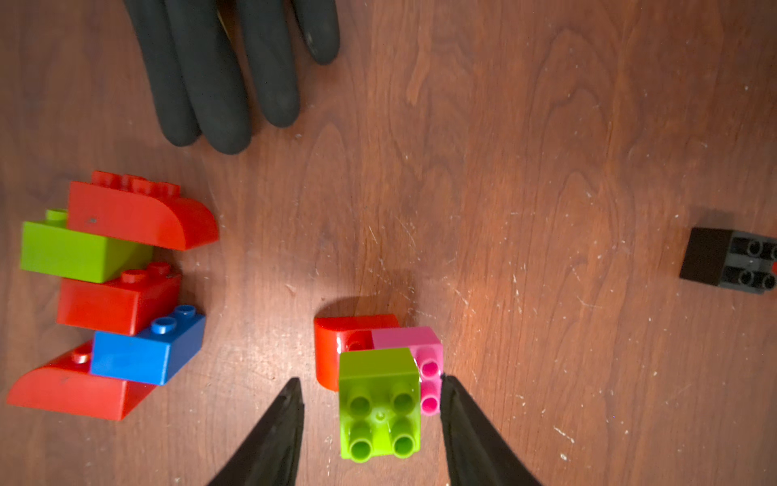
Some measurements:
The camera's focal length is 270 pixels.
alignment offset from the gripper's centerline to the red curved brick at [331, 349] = Left: 2.3 cm; down: 2.3 cm.
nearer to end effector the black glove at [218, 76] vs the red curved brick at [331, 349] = The red curved brick.
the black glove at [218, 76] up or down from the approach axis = Up.
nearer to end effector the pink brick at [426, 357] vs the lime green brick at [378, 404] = The lime green brick.
